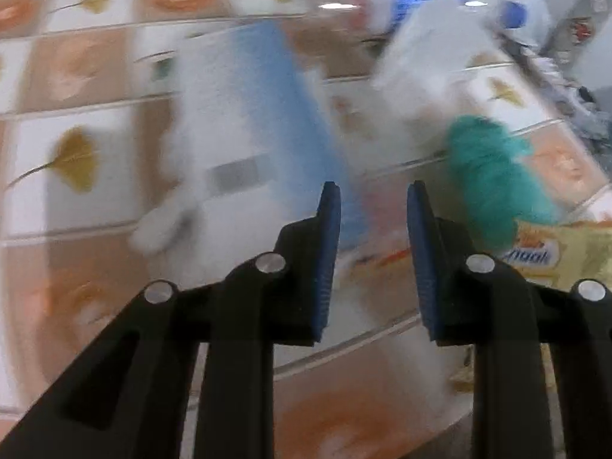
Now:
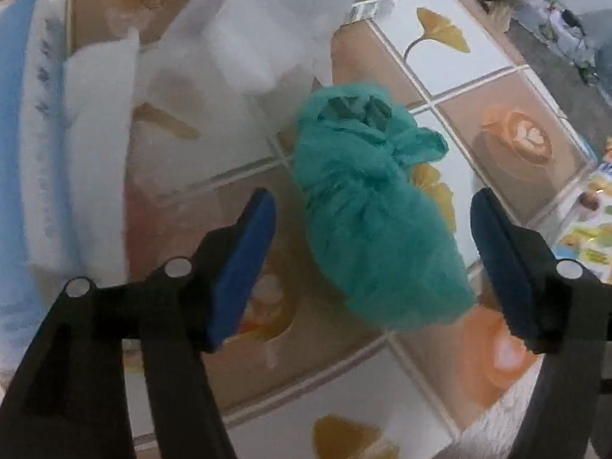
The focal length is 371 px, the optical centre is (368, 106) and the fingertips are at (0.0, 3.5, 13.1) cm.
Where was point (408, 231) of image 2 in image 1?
[531, 187]
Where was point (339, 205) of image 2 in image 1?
[490, 172]
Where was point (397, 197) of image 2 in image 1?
[520, 168]
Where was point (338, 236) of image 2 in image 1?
[492, 188]
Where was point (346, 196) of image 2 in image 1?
[495, 167]
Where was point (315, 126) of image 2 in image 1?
[469, 132]
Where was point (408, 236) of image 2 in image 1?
[531, 189]
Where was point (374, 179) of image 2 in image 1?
[507, 159]
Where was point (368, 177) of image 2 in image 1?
[507, 157]
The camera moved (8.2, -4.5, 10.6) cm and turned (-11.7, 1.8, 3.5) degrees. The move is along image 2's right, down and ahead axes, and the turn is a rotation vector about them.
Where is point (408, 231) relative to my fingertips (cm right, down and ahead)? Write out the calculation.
Match in image 1: (531, 187)
Lens distortion: large, but it has little effect on this depth
With the camera's turn undone = (531, 187) rotated by (11.7, -1.8, -3.5) degrees = (516, 100)
Shift in y = 100 - 231 = -131 px
Pixels from centre = 100 - 106 = -6 px
Depth = (focal length * move down - pixels from centre * move ahead) / shift = (371 * (-4.5) - (-6) * 10.6) / (-131) = (-1669.5 - (-63.6)) / (-131) = -1605.9 / (-131) = 12.3 cm
Right of the camera ~ 1.4 cm
Down from the camera ~ 4.3 cm
Offset = (right, down, depth) - fingertips = (1.4, 4.3, 12.3) - (0.0, 3.5, 13.1) = (1.4, 0.8, -0.8) cm
Between the fingers? yes
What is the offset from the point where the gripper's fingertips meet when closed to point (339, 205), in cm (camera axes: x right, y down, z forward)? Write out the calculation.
Match in image 1: (490, 172)
Lens distortion: too large to triangulate
Estimated depth ~ 12.6 cm
Right of the camera = (x - centre x) * depth / focal length = (339 - 368) * 12.6 / 371 = -1.0 cm
Down from the camera = (y - centre y) * depth / focal length = (205 - 106) * 12.6 / 371 = 3.4 cm
Offset = (right, down, depth) - fingertips = (-1.0, 3.4, 12.6) - (0.0, 3.5, 13.1) = (-1.0, -0.1, -0.5) cm
Between the fingers? yes
